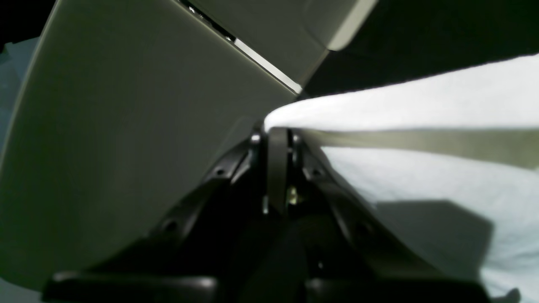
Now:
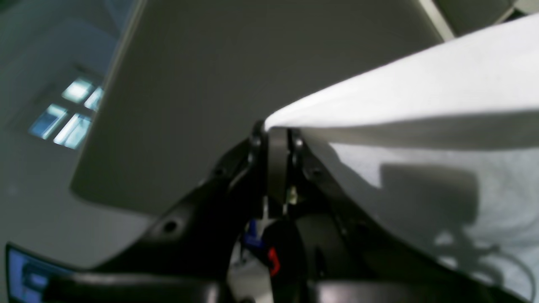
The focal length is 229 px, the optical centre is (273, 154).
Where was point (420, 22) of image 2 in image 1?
[260, 71]
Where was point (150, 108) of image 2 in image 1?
[44, 166]
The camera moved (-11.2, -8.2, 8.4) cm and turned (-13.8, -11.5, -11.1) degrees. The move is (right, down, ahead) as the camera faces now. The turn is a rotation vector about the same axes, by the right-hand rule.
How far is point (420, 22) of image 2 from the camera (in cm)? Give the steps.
Match in image 1: (260, 71)
Lens distortion: small
Without the rotation = (260, 71) rotated by (13.8, 11.5, 11.1) degrees = (332, 3)
Shift in x = 332 - 420 = -88 px
Pixels from centre = 332 - 273 = 59 px
Depth = (focal length · move right - pixels from centre · move ahead) / shift = (229 · (-11.2) - 59 · 8.4) / (-88) = (-2564.8 - 495.6) / (-88) = -3060.4 / (-88) = 34.8 cm
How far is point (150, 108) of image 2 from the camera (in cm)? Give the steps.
Match in image 1: (44, 166)
Lens distortion: small
Without the rotation = (44, 166) rotated by (13.8, 11.5, 11.1) degrees = (122, 78)
Shift in y = 78 - 108 = -30 px
Pixels from centre = 78 - 154 = -76 px
Depth = (focal length · move down - pixels from centre · move ahead) / shift = (229 · (-8.2) - (-76) · 8.4) / (-30) = (-1877.8 - (-638.4)) / (-30) = -1239.4 / (-30) = 41.3 cm
